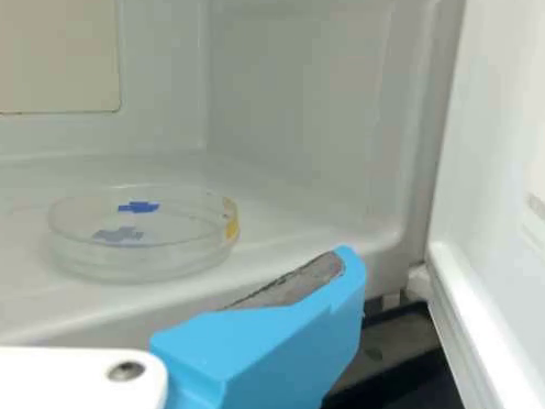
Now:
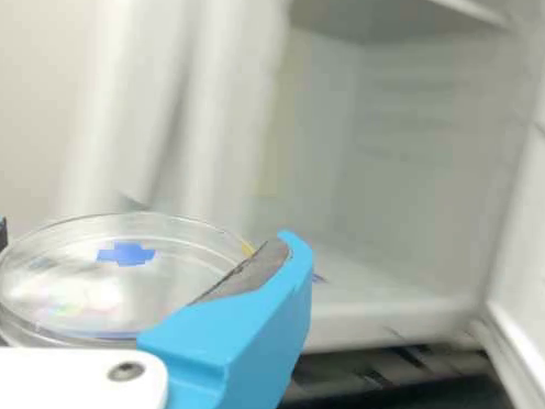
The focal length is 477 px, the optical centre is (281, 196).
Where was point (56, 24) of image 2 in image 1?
out of view
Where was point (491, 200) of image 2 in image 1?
[420, 55]
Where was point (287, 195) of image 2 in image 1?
[137, 107]
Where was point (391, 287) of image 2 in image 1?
[269, 232]
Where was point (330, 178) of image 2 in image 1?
[203, 75]
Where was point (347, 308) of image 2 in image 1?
[149, 298]
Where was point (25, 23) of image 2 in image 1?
out of view
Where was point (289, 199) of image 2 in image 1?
[143, 113]
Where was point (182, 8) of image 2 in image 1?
out of view
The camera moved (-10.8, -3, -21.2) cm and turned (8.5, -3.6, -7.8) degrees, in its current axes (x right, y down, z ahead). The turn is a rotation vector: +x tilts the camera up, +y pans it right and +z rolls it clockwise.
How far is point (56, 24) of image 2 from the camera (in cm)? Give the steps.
In image 1: out of view, so can't triangulate
Estimated depth ≈ 108.8 cm
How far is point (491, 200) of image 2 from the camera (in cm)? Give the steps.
In image 1: (420, 55)
Lens distortion: small
With the camera's turn undone = (420, 55) rotated by (-8.5, 3.6, 7.8) degrees = (462, 149)
Disparity in y = 149 − 200 = -51 px
Pixels from centre = 149 − 196 = -47 px
Depth = (focal length × move down − pixels from centre × move ahead) / disparity = (477 × (-3) − (-47) × (-21.2)) / (-51) = (-1431 − 996.4) / (-51) = -2427.4 / (-51) = 47.6 cm
